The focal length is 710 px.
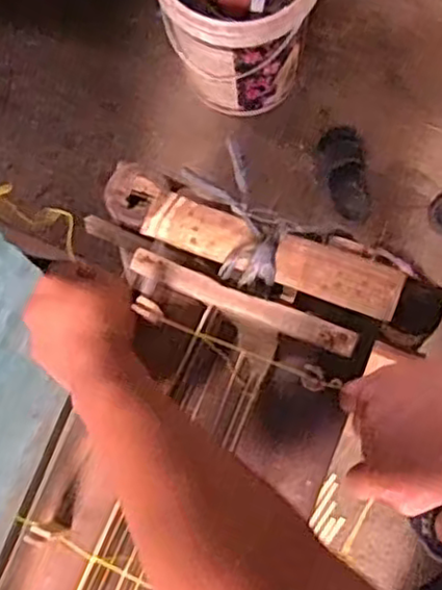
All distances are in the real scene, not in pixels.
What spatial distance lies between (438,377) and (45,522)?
31.2 centimetres

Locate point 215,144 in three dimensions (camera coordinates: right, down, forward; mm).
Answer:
(-9, -337, 1581)

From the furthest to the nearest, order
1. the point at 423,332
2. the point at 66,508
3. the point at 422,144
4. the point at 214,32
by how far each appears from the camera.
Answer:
the point at 422,144 → the point at 214,32 → the point at 423,332 → the point at 66,508

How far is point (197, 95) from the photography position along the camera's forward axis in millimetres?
1588

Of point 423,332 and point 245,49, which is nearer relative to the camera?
point 423,332

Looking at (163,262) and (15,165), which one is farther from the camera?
(15,165)

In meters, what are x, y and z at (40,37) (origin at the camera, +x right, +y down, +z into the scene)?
(-0.400, -0.574, 1.604)

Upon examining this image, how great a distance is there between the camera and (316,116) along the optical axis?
1574 mm

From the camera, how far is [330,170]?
1.534m

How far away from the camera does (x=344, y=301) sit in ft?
1.822

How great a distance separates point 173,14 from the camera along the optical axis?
4.333ft

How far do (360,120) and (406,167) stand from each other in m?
0.148

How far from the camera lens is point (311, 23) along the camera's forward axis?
162.0 cm

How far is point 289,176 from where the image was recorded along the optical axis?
4.997 ft

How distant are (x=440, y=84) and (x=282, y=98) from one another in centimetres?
36.6

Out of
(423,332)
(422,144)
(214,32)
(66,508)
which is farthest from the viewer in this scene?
(422,144)

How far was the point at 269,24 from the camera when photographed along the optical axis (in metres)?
1.282

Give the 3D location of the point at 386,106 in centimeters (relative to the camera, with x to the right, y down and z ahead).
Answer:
(37.5, -42.6, 158.0)

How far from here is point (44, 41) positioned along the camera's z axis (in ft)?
5.226

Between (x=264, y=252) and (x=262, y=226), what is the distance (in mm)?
31

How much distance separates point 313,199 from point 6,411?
775mm

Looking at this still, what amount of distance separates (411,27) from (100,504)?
1408 millimetres
